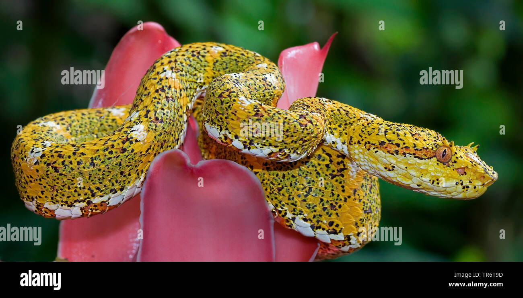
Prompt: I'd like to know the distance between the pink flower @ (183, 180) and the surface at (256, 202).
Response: 1.8 cm

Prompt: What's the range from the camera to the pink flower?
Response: 17.2 cm

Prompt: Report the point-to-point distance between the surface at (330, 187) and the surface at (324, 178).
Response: 0.3 cm

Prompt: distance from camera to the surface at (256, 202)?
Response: 17.6 cm

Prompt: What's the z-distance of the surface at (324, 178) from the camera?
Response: 18.2 cm

